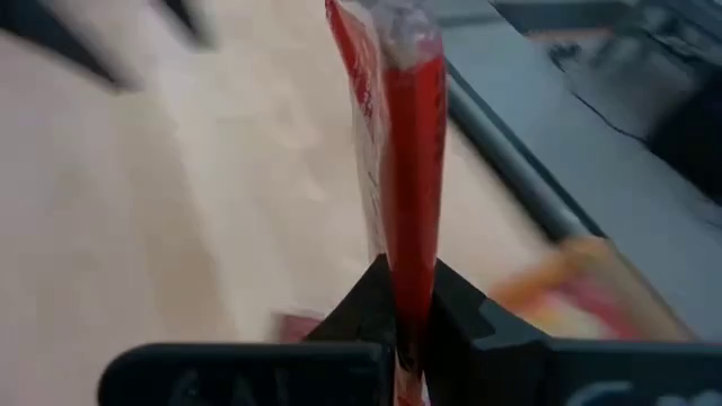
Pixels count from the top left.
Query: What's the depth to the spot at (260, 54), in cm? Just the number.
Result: 42.8
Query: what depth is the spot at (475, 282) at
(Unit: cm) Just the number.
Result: 31.7
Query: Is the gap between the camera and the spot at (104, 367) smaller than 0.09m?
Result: no
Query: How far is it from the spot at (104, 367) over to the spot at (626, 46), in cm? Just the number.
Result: 316.4
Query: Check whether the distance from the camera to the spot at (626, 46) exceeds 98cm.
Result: yes
